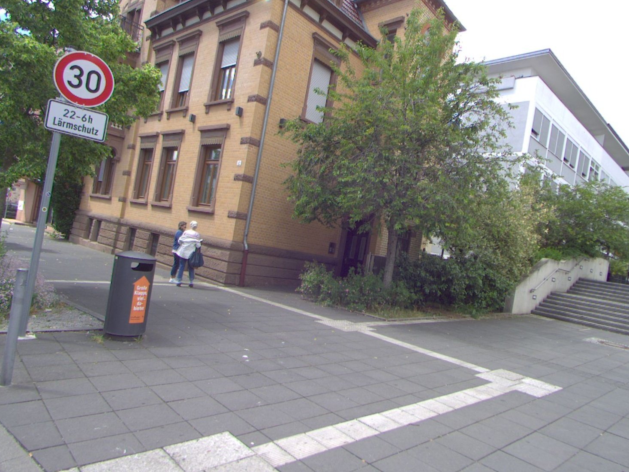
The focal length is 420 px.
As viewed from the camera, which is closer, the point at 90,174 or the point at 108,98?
the point at 108,98

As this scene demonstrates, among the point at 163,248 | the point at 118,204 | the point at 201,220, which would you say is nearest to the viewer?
the point at 201,220

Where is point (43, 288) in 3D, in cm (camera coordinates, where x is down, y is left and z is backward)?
(83, 438, -710)

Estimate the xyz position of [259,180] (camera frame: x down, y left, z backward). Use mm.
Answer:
(-1603, 1660, -13003)

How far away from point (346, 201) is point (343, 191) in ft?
1.34

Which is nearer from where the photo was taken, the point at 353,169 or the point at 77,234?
the point at 353,169

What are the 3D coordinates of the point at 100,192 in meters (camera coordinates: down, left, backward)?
(-1.92, 9.92, -20.31)

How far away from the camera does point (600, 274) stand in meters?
20.0

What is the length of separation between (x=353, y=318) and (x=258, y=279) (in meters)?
4.69

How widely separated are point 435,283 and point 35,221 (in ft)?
94.4

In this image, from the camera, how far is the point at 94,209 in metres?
20.2

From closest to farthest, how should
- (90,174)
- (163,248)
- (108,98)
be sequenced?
1. (108,98)
2. (90,174)
3. (163,248)

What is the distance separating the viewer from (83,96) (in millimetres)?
4991

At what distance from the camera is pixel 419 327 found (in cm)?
915

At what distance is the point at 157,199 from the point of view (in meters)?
16.3

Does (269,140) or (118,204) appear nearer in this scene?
(269,140)

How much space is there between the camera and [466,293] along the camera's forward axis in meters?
12.4

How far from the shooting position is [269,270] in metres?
13.5

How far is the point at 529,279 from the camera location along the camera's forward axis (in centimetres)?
1438

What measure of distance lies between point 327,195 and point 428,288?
3765 millimetres

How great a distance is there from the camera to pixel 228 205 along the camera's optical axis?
42.5ft

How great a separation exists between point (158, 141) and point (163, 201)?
2.36 metres

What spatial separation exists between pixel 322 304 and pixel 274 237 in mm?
3596
